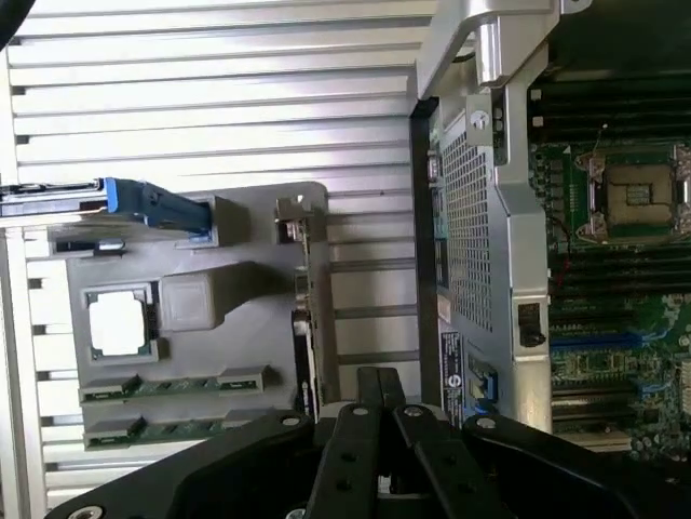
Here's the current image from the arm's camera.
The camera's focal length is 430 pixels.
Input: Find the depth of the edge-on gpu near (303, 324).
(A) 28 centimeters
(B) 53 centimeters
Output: A
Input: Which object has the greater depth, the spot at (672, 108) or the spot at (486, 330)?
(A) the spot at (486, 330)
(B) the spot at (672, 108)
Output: B
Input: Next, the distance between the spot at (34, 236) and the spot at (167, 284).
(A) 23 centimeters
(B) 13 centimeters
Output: A
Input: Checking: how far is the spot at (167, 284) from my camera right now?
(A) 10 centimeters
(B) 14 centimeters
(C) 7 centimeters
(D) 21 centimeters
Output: D
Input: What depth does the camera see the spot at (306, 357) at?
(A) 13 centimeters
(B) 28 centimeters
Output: B
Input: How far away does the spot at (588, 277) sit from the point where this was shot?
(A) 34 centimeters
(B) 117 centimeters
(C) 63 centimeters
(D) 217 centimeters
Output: A
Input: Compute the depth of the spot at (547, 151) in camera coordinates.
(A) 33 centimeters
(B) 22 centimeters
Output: A
